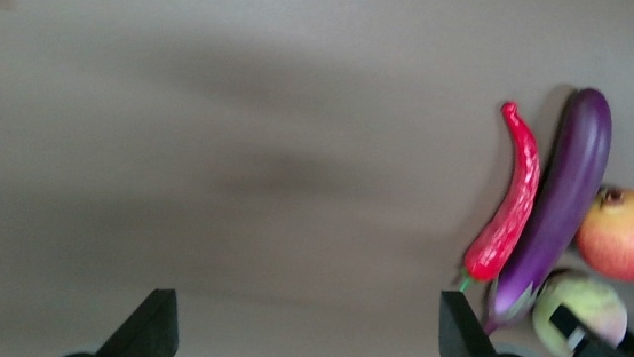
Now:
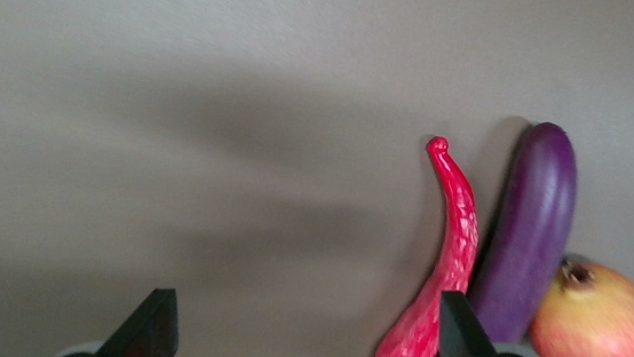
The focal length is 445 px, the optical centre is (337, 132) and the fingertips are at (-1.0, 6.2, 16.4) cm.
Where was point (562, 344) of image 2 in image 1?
[600, 243]
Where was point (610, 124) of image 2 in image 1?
out of view
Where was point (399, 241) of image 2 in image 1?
[481, 177]
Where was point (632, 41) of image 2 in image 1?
out of view
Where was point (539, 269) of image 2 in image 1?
[584, 193]
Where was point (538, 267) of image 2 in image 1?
[583, 191]
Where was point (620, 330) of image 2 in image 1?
out of view
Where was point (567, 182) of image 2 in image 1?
[604, 131]
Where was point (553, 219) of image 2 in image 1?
[594, 157]
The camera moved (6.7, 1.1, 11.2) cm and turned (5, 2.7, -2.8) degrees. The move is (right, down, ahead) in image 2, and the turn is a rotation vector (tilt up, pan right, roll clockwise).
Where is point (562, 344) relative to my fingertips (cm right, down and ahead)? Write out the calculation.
Match in image 1: (600, 243)
Lens distortion: small
Without the rotation = (600, 243) rotated by (-5, -2.7, 2.8) degrees = (572, 294)
Shift in y = 294 - 344 = -50 px
Pixels from centre = 294 - 132 = 162 px
Depth = (focal length · move down - pixels from centre · move ahead) / shift = (445 · 1.1 - 162 · 11.2) / (-50) = (489.5 - 1814.4) / (-50) = -1324.9 / (-50) = 26.5 cm
Right of the camera ≈ 13.6 cm
Down from the camera ≈ 12.8 cm
Offset = (right, down, depth) - fingertips = (13.6, 12.8, 26.5) - (-1.0, 6.2, 16.4) = (14.6, 6.6, 10.1) cm
Between the fingers? no
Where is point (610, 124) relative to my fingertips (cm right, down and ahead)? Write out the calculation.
Match in image 1: out of view, so can't triangulate
Depth ≈ 29.8 cm
Right of the camera ≈ 18.5 cm
Down from the camera ≈ -0.5 cm
Offset = (right, down, depth) - fingertips = (18.5, -0.5, 29.8) - (-1.0, 6.2, 16.4) = (19.5, -6.7, 13.4) cm
Between the fingers? no
